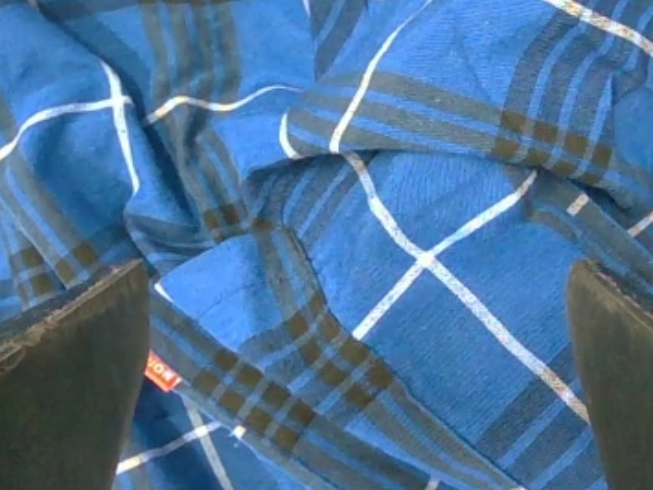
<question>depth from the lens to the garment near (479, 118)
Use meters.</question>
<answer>0.199 meters</answer>
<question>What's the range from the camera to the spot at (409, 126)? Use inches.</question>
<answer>7.9 inches</answer>
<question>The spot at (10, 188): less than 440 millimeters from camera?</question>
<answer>Yes</answer>
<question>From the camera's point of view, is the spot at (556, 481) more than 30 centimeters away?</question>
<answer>No</answer>
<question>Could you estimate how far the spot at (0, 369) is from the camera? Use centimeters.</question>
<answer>9.8 centimeters</answer>
